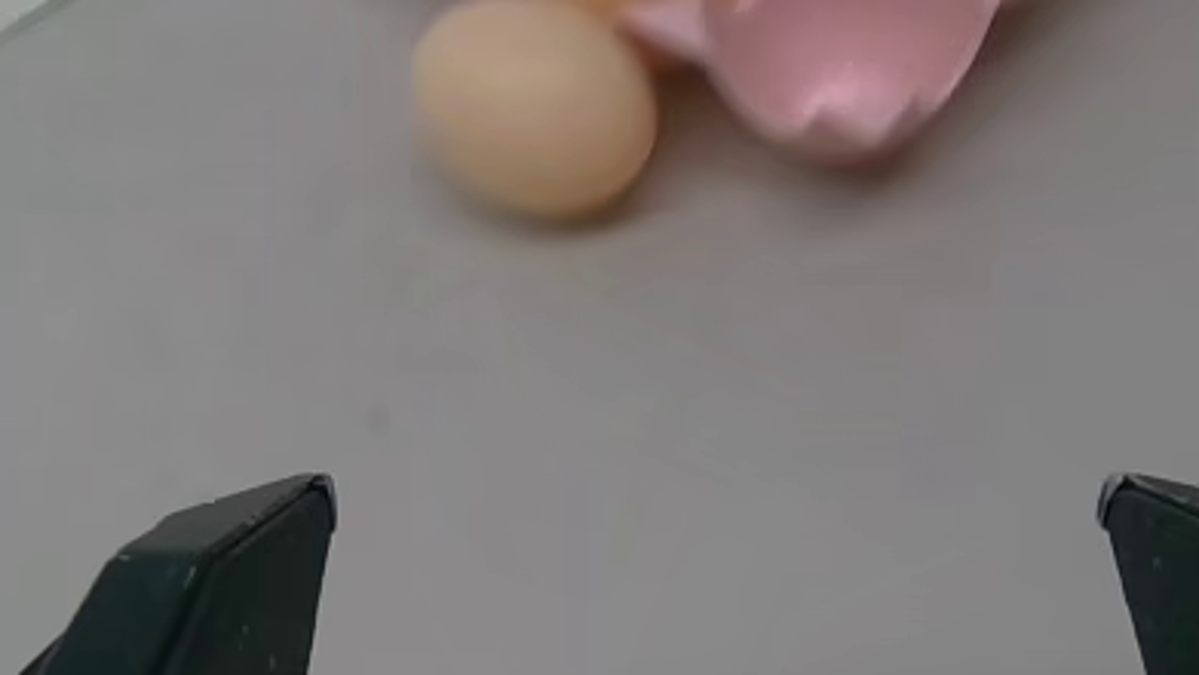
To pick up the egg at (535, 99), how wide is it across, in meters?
0.045
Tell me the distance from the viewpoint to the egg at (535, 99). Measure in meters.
0.211
